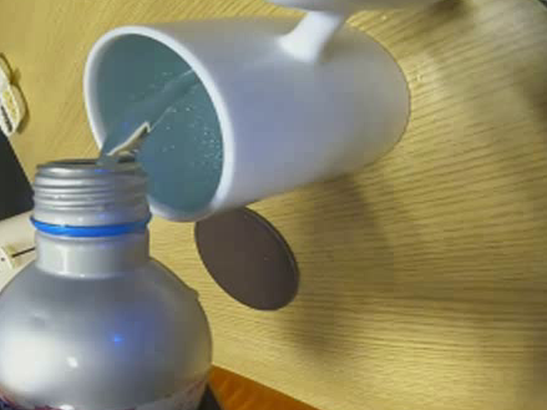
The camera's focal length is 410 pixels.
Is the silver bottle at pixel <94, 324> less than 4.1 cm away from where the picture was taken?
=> Nope
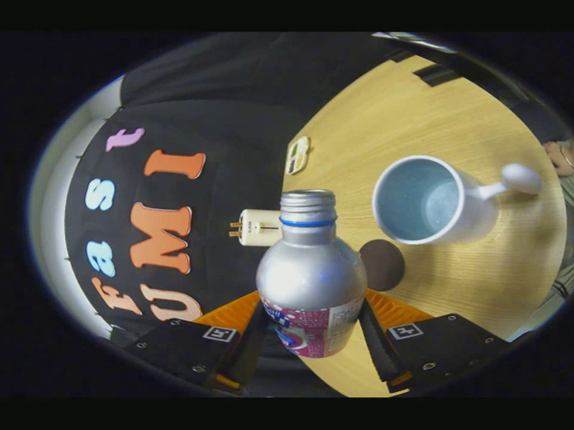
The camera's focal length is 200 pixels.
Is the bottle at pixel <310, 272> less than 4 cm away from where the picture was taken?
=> Nope
